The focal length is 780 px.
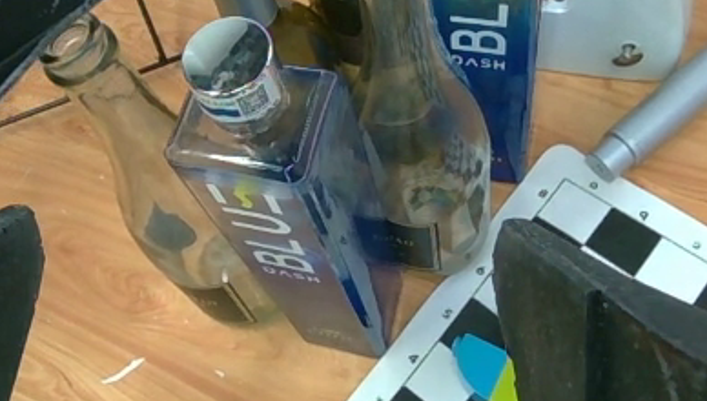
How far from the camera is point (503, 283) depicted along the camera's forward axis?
145mm

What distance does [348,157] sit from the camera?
1.137 feet

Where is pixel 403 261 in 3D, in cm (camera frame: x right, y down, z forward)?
(3.1, 3.9, 51.6)

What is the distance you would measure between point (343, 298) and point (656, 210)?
254 millimetres

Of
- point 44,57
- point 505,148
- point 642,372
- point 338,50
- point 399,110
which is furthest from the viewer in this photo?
point 505,148

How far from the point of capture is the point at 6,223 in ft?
0.425

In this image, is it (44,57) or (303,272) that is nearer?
(44,57)

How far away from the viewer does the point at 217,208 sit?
0.331 meters

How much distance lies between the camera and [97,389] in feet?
1.807

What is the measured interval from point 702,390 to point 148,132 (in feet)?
1.005

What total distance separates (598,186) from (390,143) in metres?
0.219

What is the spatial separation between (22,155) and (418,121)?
0.400 meters

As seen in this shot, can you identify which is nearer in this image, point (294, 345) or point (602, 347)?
point (602, 347)

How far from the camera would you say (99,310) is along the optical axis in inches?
22.63

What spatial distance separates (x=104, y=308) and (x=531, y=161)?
330mm

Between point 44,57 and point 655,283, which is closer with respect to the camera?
point 44,57

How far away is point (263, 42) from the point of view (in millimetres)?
270

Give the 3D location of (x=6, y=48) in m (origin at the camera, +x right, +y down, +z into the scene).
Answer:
(-0.112, -0.049, 0.240)

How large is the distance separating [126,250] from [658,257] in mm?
378

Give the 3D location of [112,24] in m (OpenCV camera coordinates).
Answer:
(-0.220, -0.160, 0.686)

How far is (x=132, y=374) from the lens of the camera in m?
0.551

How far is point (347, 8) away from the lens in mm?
415

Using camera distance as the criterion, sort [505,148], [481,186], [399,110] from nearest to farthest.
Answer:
[399,110] < [481,186] < [505,148]
